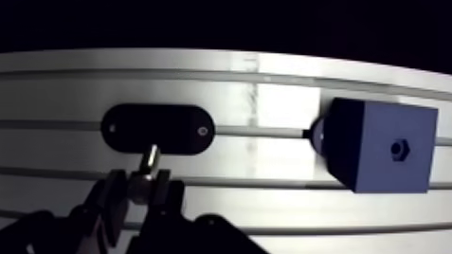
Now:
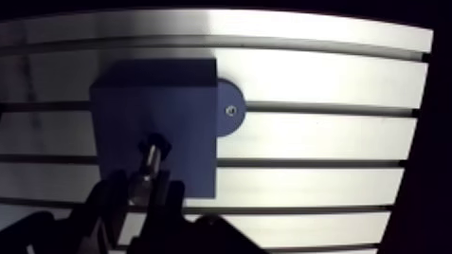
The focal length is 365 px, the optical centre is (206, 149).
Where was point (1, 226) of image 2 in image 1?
out of view
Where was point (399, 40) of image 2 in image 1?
out of view
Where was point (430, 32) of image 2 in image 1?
out of view
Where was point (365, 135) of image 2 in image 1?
out of view
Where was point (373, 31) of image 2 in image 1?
out of view
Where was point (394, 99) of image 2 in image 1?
out of view
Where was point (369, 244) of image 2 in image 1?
out of view
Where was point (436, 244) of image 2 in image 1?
out of view
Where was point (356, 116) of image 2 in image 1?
out of view
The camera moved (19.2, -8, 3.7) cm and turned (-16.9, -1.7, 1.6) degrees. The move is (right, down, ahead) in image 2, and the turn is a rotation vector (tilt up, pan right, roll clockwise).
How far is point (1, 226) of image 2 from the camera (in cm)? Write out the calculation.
In image 1: out of view, so can't triangulate
Estimated depth ≈ 34.1 cm
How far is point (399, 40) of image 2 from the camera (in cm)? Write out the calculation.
In image 1: out of view, so can't triangulate
Estimated depth ≈ 24.7 cm
